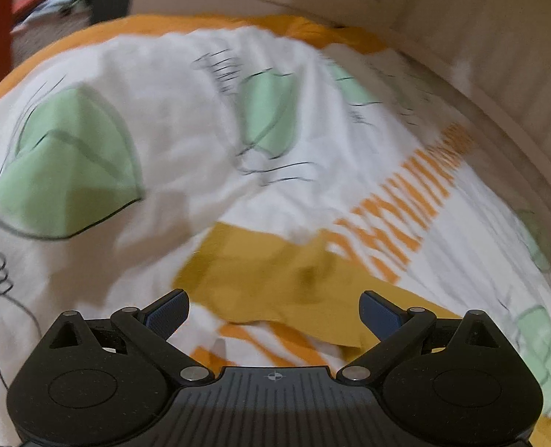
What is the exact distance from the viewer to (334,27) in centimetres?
65.2

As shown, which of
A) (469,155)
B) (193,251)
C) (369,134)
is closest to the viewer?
(193,251)

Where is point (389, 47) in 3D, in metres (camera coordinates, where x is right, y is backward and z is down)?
(0.377, -0.712, -0.586)

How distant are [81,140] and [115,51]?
12.2cm

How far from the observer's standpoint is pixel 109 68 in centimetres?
17.9

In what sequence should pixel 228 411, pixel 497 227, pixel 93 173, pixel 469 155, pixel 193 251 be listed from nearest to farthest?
pixel 228 411, pixel 93 173, pixel 193 251, pixel 497 227, pixel 469 155

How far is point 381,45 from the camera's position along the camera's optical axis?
0.693m

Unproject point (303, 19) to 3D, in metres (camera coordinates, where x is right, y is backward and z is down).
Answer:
(0.069, -0.534, -0.504)

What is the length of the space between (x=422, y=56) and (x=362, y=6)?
13.32 inches

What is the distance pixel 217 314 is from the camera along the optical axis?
0.182 meters

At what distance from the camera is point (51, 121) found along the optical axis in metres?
0.127

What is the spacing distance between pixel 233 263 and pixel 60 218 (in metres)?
0.140

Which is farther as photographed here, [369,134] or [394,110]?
[394,110]

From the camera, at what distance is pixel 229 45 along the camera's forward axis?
28.7 centimetres

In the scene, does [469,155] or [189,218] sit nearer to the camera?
[189,218]

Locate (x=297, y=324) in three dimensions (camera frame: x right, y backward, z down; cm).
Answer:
(1.6, -18.3, 7.1)

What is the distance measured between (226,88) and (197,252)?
0.181m

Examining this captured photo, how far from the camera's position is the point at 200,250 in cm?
22.3

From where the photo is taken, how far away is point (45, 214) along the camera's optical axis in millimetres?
123

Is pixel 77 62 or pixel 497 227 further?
pixel 497 227

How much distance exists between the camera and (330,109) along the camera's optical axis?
0.398m

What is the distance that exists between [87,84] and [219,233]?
0.174m
